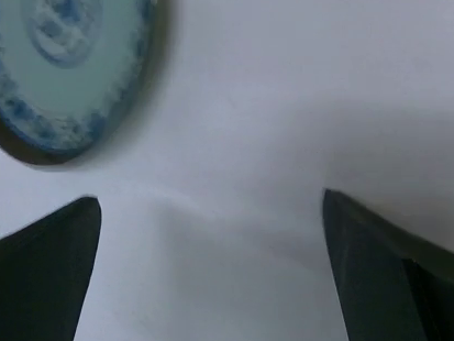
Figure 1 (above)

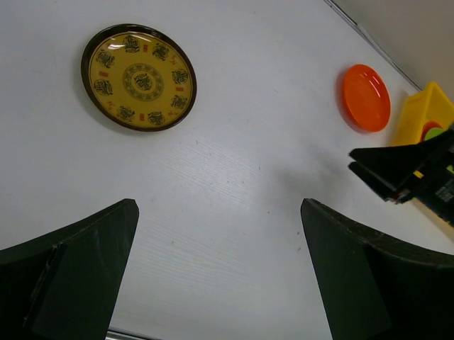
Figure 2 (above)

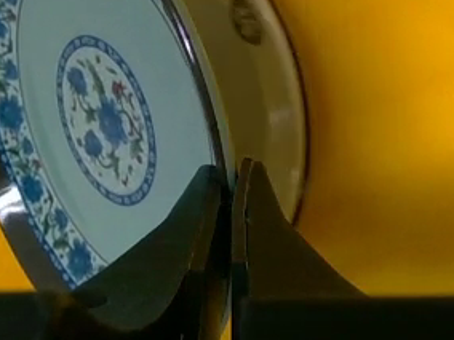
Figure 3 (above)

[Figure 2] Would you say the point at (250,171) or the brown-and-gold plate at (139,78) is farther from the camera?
the point at (250,171)
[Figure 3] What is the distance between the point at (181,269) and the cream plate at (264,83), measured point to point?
4.7 inches
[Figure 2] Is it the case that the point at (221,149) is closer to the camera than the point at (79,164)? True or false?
false
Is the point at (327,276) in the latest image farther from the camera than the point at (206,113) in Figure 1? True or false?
false
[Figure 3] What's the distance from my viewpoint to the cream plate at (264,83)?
7.8 inches
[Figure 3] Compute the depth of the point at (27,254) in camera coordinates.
9.1 inches
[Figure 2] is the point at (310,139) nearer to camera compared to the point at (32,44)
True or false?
false
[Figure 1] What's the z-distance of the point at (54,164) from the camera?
8.4 inches
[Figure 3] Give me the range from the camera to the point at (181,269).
3.4 inches
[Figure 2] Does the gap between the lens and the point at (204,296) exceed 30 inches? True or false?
false
